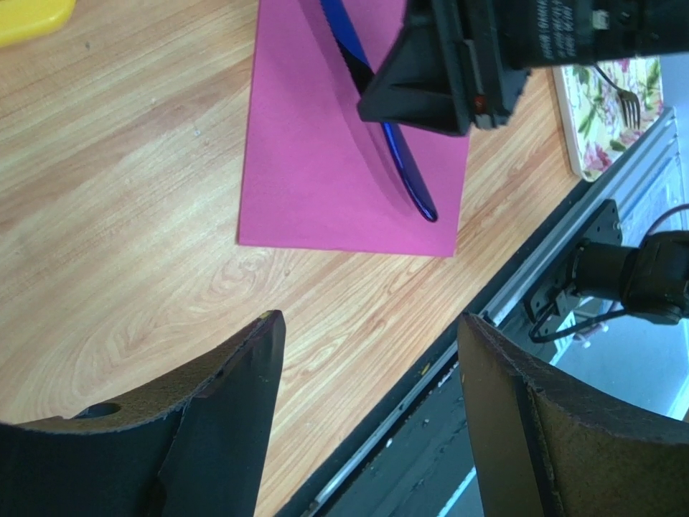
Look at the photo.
### Depth check: which is nearer the camera, the spot at (x=238, y=397) or the spot at (x=409, y=189)?
The spot at (x=238, y=397)

### From the camera's point of view, is the spot at (x=275, y=459) or the spot at (x=103, y=369) farther away?
The spot at (x=275, y=459)

### Pick the nearer of the spot at (x=676, y=220) and the spot at (x=321, y=366).
The spot at (x=321, y=366)

### the depth at the spot at (x=586, y=116), in cm?
50.2 cm

### Distance between the spot at (x=275, y=459) and the spot at (x=321, y=366) please
Measure in cm.
7.4 cm

